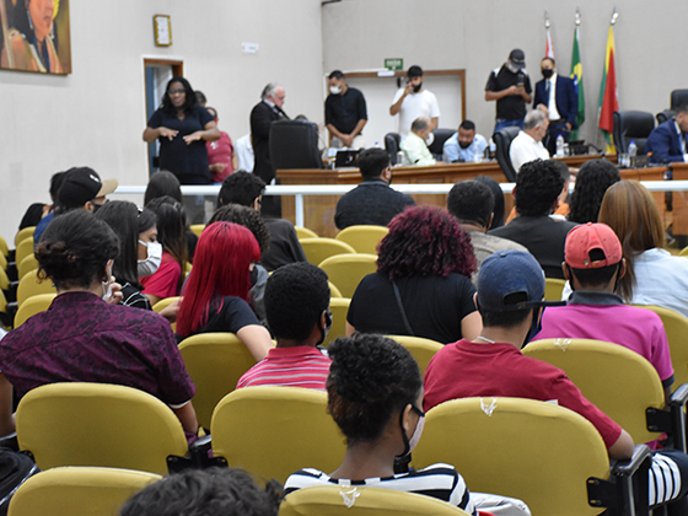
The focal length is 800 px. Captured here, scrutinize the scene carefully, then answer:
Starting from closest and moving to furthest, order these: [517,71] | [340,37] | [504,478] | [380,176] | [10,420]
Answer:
1. [504,478]
2. [10,420]
3. [380,176]
4. [517,71]
5. [340,37]

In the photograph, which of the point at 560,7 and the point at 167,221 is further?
the point at 560,7

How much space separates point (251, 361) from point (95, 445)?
0.58 meters

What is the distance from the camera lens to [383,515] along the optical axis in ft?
3.93

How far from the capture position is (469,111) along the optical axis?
474 inches

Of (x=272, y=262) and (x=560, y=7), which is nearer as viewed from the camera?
(x=272, y=262)

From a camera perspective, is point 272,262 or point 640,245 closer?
point 640,245

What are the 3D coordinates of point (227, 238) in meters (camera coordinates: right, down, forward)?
(-0.36, -0.06, 2.51)

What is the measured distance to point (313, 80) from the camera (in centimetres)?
1209

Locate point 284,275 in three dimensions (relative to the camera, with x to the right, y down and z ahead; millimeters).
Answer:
(-152, 46, 2059)

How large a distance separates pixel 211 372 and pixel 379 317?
1.75 ft

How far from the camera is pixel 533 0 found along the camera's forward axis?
11.5m

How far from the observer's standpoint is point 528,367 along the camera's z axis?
1723 mm

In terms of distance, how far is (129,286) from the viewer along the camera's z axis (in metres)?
2.76

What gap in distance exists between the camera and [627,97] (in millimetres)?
11455

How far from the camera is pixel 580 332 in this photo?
2.19 meters

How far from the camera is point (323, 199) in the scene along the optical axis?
560 cm

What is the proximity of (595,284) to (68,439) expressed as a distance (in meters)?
1.42

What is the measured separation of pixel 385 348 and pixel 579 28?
11006mm

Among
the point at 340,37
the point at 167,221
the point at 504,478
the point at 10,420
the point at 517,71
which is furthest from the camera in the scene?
the point at 340,37

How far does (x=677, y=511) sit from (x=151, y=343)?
1474 millimetres

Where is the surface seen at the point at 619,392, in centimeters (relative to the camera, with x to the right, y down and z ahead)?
(69, 34, 201)

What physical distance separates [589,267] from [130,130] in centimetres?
791
